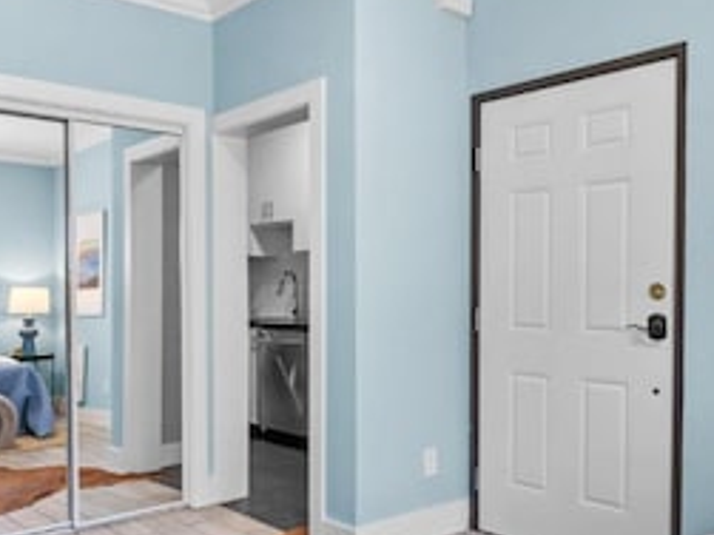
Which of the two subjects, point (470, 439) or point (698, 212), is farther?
point (470, 439)

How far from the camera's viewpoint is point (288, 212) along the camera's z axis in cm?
580

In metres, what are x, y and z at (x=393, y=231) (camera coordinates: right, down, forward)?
(0.16, -0.15, 3.53)

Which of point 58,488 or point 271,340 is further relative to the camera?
point 271,340

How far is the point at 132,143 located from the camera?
14.9ft

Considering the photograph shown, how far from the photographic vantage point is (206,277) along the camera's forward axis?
410 cm

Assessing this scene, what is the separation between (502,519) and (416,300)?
1.08 meters

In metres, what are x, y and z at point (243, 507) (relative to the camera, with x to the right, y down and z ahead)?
(-0.60, 1.27, 4.12)

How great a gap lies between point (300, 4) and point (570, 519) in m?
2.57

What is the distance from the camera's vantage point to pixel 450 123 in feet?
12.3

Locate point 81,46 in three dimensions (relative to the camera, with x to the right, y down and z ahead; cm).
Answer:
(-130, -103, 376)

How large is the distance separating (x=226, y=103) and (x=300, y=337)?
213cm

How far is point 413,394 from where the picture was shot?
11.7ft

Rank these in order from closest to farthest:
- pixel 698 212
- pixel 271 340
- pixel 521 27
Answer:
pixel 698 212 → pixel 521 27 → pixel 271 340

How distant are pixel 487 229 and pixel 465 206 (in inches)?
6.5

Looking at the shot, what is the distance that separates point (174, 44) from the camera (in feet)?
13.4

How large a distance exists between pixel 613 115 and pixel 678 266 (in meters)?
0.67

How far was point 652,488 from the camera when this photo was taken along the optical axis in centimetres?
308

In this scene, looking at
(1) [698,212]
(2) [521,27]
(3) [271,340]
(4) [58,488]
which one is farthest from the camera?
(3) [271,340]

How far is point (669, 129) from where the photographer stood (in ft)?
10.0

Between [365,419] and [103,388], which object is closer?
[365,419]

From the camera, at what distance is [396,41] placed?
3.56 metres

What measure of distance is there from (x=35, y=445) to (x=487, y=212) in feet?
10.4
